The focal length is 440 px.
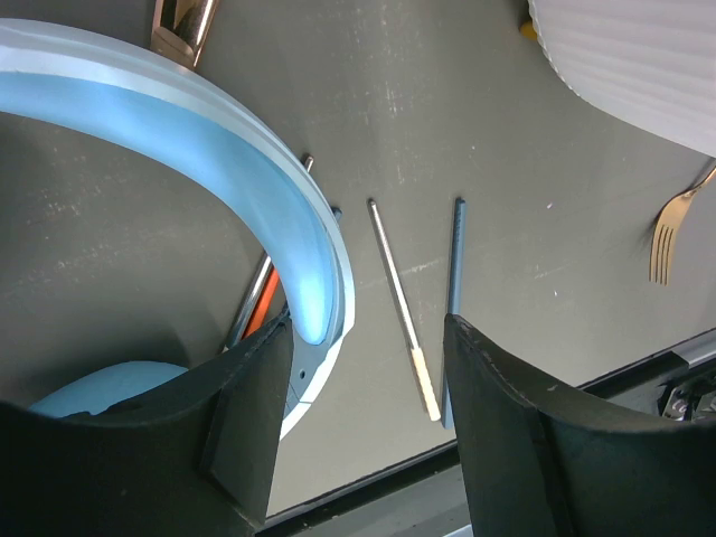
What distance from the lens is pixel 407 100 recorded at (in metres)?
0.180

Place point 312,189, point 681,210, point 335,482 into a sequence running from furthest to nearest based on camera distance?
point 335,482
point 681,210
point 312,189

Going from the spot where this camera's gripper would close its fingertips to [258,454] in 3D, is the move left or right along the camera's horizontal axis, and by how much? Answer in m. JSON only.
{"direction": "left", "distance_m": 0.027}

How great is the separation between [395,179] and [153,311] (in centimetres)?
12.5

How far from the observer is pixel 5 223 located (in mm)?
157

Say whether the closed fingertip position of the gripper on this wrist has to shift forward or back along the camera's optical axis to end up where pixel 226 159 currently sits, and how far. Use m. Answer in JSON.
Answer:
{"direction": "back", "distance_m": 0.020}

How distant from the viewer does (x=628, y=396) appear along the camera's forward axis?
404 mm

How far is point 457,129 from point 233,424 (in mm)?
158

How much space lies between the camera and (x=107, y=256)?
176 mm

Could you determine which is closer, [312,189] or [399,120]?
[312,189]

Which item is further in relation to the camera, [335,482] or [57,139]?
[335,482]

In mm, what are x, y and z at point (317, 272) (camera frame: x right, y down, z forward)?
(-18, 1, 165)

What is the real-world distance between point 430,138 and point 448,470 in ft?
0.966

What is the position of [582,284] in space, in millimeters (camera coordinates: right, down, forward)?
(145, 10, 289)

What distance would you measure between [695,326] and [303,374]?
361 mm

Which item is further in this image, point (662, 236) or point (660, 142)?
point (662, 236)

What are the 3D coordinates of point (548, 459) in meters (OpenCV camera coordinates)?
(0.027, 0.028, 0.063)

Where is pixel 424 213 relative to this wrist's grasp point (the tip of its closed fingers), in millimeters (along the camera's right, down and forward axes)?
(29, -47, 66)

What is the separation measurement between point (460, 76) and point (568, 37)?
0.164 feet

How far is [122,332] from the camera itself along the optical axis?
19.8cm

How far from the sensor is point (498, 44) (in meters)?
0.179

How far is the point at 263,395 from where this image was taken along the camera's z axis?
11.0 centimetres

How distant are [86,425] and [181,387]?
1.80 inches

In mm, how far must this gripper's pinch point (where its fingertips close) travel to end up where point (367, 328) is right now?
98

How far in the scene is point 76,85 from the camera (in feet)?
0.333

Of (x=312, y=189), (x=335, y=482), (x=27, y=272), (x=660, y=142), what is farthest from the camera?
(x=335, y=482)

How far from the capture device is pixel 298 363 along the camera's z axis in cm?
19.6
